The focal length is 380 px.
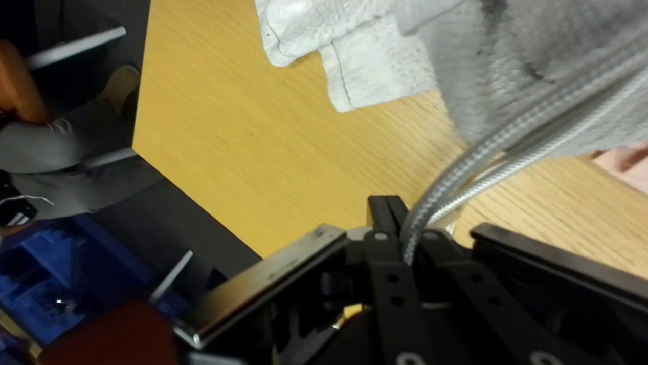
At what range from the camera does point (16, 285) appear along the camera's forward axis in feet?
6.395

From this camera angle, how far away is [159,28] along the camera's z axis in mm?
315

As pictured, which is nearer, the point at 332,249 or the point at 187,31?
the point at 332,249

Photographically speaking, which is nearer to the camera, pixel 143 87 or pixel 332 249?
pixel 332 249

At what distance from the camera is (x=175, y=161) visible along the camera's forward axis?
0.391m

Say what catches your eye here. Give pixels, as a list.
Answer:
- lace (456, 177)

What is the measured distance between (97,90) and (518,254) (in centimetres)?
186.6

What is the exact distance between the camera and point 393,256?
0.364 feet

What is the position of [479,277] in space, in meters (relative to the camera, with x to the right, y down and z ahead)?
(0.041, 0.025, 0.098)

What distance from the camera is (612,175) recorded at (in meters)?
0.207

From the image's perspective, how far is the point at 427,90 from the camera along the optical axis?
0.753 ft

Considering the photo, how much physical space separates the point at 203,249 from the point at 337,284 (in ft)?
6.023

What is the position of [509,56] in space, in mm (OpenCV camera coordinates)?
(81, -55, 164)

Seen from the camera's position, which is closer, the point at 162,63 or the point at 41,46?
the point at 162,63

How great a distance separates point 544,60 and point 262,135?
216mm

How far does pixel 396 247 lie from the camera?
0.119 meters

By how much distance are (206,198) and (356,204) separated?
17.6 cm

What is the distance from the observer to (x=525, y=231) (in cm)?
24.7
